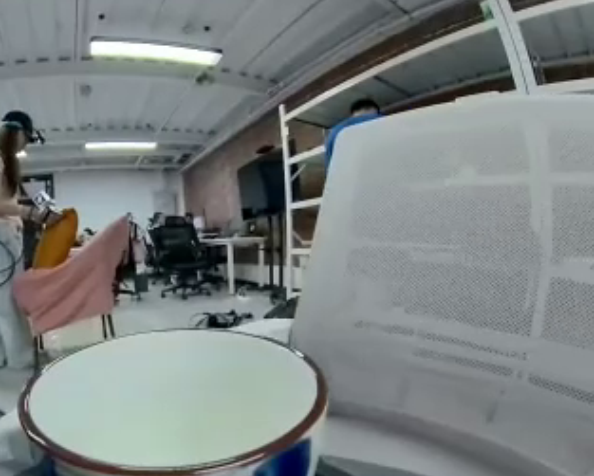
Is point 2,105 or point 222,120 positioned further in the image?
point 222,120

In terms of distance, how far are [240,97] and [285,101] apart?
0.92 m

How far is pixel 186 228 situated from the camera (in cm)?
392.8

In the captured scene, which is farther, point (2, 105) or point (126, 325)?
point (2, 105)

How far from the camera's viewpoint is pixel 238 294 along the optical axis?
11.632ft

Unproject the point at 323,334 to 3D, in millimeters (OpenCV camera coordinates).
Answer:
(40, 126, 385)

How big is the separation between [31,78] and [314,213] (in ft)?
11.07

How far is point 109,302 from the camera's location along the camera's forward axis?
1342mm

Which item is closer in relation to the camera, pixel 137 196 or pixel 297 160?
pixel 297 160

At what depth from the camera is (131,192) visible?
5.07 meters

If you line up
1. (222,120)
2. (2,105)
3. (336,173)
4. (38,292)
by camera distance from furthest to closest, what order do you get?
(222,120)
(2,105)
(38,292)
(336,173)

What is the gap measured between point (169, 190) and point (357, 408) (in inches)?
235.49

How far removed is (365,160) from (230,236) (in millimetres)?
3773

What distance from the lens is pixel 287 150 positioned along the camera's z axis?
2.88m

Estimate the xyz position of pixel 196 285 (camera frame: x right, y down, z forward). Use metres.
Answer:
(-1.390, 0.646, 3.887)

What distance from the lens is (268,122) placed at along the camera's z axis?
4.16 metres

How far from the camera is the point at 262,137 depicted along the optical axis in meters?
4.27

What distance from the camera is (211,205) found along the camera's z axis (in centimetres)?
553.3

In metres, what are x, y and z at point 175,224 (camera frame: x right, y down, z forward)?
(-1.648, -0.240, 3.839)

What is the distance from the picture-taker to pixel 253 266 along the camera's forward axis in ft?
14.02

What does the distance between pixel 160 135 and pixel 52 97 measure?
214.3cm

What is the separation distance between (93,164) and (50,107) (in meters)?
1.65

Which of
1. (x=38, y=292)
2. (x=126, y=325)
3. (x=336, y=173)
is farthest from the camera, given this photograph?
(x=126, y=325)
